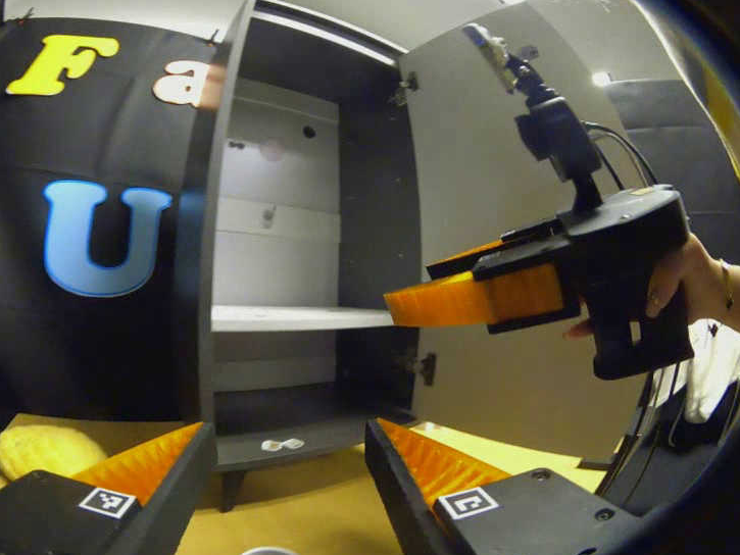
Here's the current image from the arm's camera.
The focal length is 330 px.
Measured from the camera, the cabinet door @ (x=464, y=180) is 47 centimetres away.
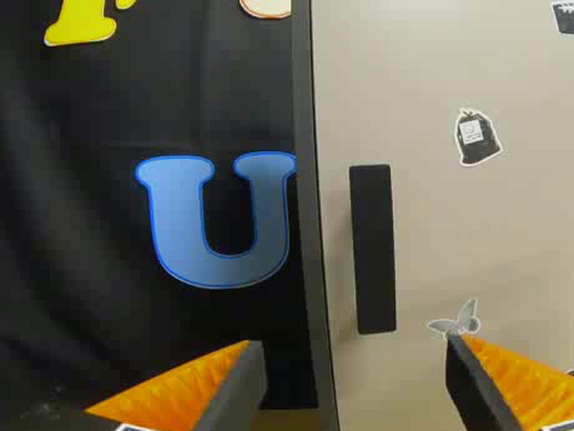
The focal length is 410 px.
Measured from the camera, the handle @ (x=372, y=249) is 28 centimetres away.
